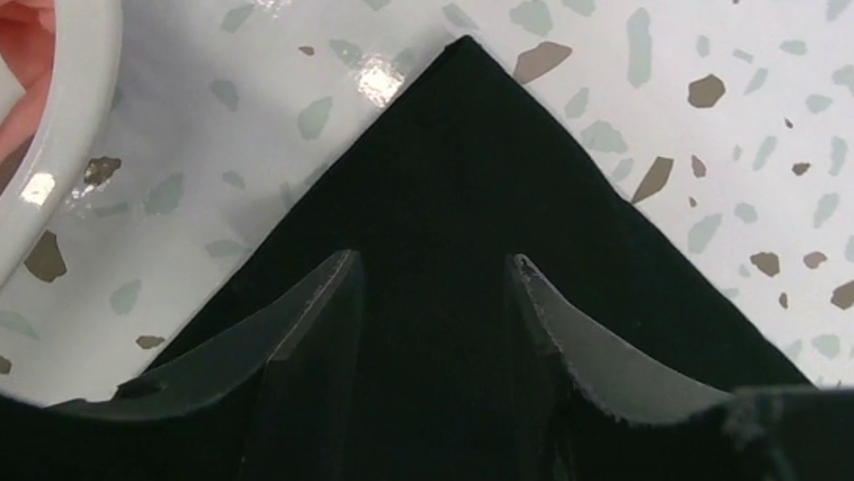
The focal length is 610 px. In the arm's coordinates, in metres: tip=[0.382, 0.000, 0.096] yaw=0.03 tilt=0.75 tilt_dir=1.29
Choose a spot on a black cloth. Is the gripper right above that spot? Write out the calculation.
Black cloth: at (466, 176)
Spot straight below the gripper: (378, 200)
Gap right in the picture ≈ 0.033 m
Gap up in the picture ≈ 0.008 m
Picture right, in the arm's axes = (cos(yaw), sin(yaw)) = (cos(0.03), sin(0.03)) = (1.000, 0.030)
Picture up, in the arm's axes = (-sin(yaw), cos(yaw)) = (-0.030, 1.000)
Move = gap right · picture right + gap up · picture up = 0.033 · (1.000, 0.030) + 0.008 · (-0.030, 1.000) = (0.033, 0.009) m
New position = tip + move = (0.382, 0.000) + (0.033, 0.009) = (0.415, 0.009) m
Length of the move = √(0.033² + 0.009²) = 0.034 m
Lined up (within 0.02 m)? 0.034 ≥ 0.02, so no
